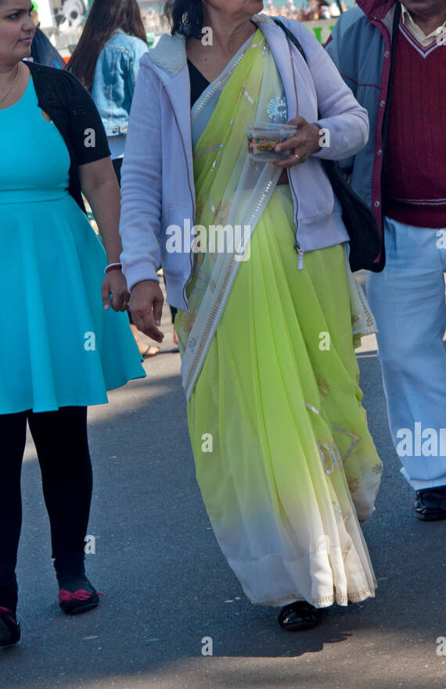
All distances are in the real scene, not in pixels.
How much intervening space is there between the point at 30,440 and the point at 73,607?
102 inches

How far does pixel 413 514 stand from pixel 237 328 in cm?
137

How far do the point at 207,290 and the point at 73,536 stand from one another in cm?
99

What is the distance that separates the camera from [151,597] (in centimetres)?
429

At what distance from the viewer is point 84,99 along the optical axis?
409cm

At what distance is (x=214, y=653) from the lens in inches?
148

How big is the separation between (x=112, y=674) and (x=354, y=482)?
898mm

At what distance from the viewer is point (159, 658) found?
3.78m

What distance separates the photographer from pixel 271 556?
3.74 m

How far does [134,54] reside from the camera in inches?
296

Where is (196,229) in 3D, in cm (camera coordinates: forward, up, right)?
(387, 34, -8)

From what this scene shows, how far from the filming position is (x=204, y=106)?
3.85 m

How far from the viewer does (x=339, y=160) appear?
438cm

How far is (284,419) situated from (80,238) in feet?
3.01

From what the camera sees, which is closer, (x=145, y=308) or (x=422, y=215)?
(x=145, y=308)

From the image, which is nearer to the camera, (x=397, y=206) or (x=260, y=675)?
(x=260, y=675)

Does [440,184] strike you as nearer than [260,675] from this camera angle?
No

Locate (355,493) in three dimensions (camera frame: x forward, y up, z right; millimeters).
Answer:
(3957, -446, 399)

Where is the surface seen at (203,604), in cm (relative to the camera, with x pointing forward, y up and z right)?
(416, -82, -6)

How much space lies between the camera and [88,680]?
12.1 feet

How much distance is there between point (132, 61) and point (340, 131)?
3951mm
